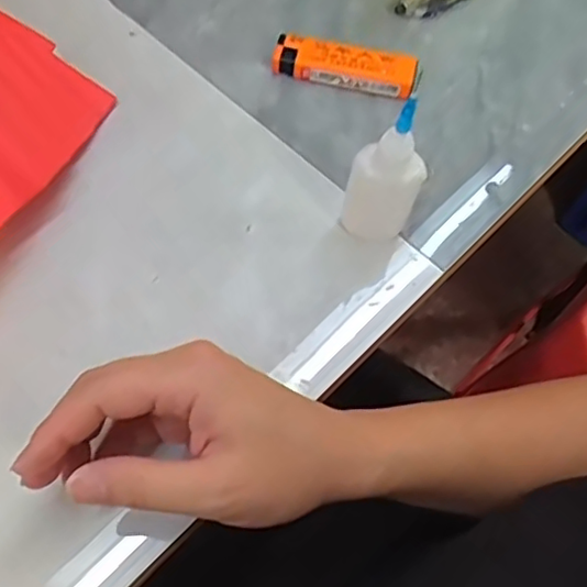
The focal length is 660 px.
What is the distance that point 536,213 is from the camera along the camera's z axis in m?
1.295

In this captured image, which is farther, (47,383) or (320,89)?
(320,89)

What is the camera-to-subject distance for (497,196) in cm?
37.0

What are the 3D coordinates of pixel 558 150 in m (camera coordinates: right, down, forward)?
(0.146, -0.077, 0.390)

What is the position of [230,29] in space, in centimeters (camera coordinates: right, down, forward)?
(-3.9, -15.5, 41.8)

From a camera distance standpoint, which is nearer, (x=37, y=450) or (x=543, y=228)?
(x=37, y=450)

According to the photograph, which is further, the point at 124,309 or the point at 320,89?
the point at 320,89

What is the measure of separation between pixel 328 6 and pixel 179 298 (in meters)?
0.219

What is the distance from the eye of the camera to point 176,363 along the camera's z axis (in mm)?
235

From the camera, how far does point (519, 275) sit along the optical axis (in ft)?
4.081

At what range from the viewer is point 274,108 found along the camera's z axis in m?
0.393

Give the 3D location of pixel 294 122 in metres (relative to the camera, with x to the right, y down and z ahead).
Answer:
(-0.001, -0.094, 0.389)

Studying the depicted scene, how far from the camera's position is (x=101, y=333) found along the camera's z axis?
1.053 feet

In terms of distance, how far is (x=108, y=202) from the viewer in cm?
35.2

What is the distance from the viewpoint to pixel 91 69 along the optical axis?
399 millimetres

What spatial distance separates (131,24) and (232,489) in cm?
30.2

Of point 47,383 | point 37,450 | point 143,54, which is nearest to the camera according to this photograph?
point 37,450

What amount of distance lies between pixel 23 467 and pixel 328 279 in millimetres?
177

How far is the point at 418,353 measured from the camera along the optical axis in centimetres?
114.4

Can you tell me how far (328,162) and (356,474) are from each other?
184mm

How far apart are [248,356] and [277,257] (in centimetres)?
5.8

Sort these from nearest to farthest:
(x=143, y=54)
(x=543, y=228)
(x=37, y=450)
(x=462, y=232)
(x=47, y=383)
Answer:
(x=37, y=450) → (x=47, y=383) → (x=462, y=232) → (x=143, y=54) → (x=543, y=228)

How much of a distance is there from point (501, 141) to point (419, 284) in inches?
4.15
